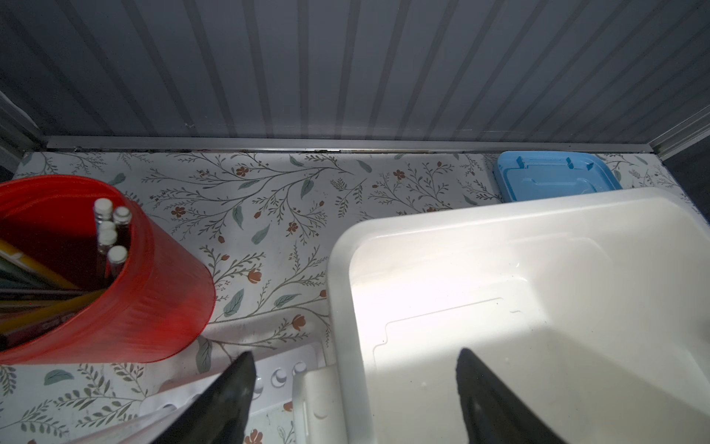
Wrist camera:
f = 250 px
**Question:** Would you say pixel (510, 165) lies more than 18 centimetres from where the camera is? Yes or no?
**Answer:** yes

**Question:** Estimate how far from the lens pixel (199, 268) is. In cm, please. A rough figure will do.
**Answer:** 26 centimetres

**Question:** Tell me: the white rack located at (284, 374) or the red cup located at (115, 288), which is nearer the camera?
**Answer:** the red cup

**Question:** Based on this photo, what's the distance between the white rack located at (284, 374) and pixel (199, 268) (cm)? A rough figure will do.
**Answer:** 13 centimetres

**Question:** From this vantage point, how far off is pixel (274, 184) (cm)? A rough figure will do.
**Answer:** 36 centimetres

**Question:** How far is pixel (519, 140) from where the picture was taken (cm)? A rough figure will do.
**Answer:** 52 centimetres

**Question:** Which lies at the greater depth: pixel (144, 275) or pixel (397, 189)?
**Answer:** pixel (397, 189)

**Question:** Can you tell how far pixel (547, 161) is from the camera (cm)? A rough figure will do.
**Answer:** 46 centimetres

